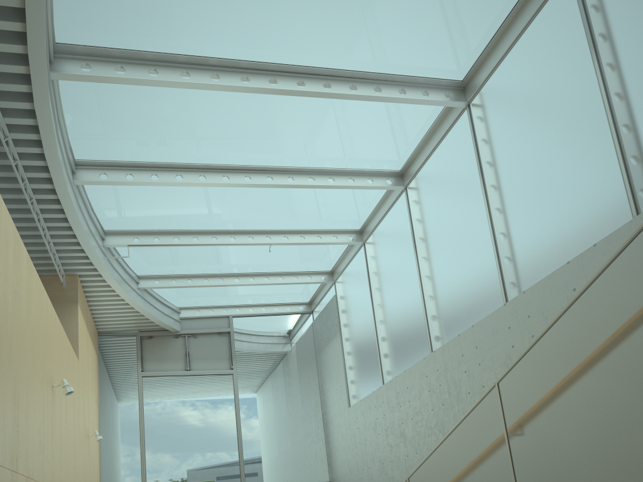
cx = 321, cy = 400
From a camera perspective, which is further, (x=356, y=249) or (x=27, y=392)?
(x=356, y=249)

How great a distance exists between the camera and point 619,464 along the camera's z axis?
2.54m

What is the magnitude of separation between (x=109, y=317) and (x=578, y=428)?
9.55 m

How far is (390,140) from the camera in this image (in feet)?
23.2

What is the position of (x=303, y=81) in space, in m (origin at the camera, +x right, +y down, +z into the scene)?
(-0.19, -3.40, 5.69)

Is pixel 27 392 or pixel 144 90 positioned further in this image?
pixel 144 90

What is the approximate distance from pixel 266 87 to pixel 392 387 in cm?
461

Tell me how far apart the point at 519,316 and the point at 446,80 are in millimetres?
2956

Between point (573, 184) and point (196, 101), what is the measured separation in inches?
158

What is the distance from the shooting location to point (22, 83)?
4652 millimetres

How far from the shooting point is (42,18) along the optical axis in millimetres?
4026

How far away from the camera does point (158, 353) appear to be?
37.6 ft

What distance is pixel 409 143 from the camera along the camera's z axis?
721 centimetres

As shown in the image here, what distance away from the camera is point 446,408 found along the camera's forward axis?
697 cm

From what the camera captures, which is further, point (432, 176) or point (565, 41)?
point (432, 176)

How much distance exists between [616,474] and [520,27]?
500 cm

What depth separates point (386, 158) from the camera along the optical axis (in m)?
7.46

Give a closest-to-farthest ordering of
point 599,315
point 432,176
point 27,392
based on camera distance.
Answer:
1. point 599,315
2. point 27,392
3. point 432,176

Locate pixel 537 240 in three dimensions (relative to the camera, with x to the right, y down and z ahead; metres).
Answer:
(2.14, -1.59, 5.27)

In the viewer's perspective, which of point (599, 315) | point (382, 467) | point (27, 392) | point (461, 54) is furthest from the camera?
point (382, 467)

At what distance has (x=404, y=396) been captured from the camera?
8.14 meters

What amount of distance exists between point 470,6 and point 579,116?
5.42 feet

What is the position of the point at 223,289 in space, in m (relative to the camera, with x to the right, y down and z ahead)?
(-2.03, -2.32, 11.08)
